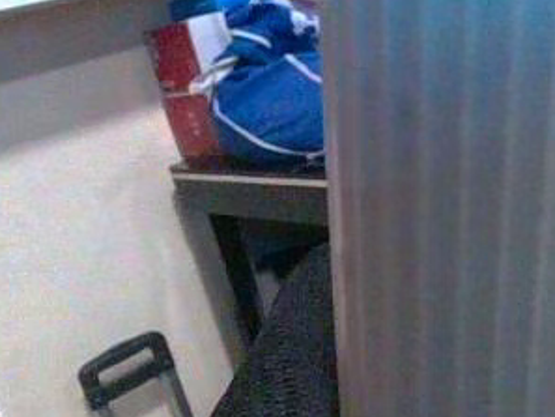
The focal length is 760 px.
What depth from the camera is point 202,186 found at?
3.841 feet

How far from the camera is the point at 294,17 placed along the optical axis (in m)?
1.08

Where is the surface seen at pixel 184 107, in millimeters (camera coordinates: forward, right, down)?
(1236, -143, -159)

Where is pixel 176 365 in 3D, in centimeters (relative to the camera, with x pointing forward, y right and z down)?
(126.2, -16.0, 25.5)

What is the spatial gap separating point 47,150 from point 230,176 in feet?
0.96

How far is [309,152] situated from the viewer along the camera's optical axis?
1013 mm

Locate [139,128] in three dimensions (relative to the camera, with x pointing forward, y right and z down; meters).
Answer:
(1.266, -0.217, -0.129)

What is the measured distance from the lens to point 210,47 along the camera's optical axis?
1.14m

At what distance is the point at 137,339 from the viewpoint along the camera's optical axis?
1235 millimetres

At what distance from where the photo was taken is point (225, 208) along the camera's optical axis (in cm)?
114.5

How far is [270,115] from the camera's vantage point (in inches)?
40.36

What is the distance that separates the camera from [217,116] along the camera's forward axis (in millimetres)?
1056

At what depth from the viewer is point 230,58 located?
1103 mm
